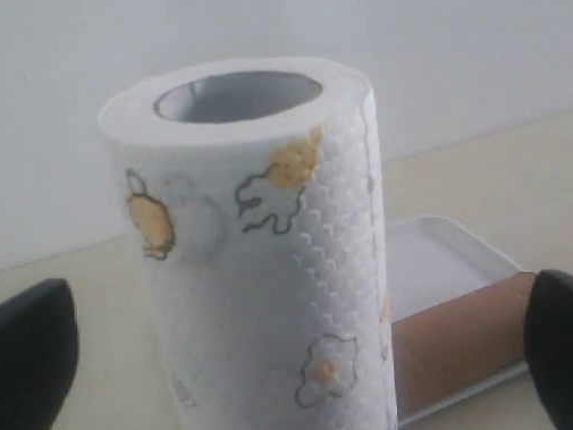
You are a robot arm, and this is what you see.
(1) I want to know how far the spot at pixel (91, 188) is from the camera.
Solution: About 54.7 cm.
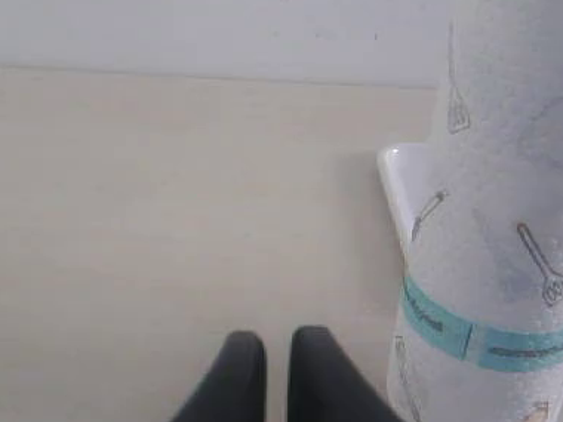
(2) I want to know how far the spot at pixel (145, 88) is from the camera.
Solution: About 64.5 cm.
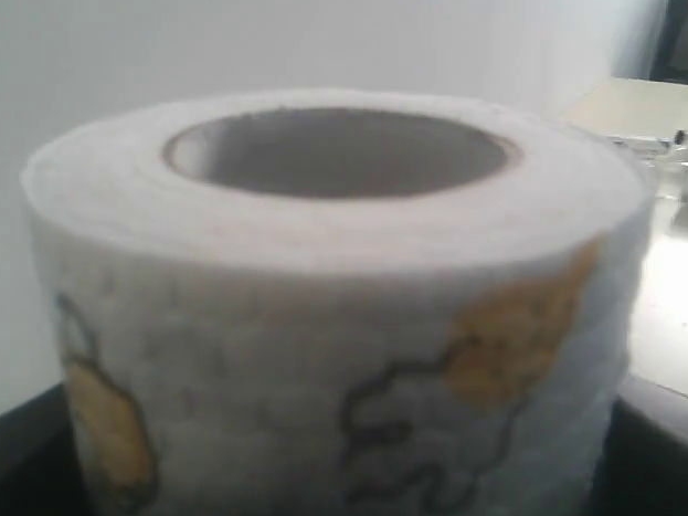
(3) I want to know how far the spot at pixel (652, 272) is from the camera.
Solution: About 74.6 cm.
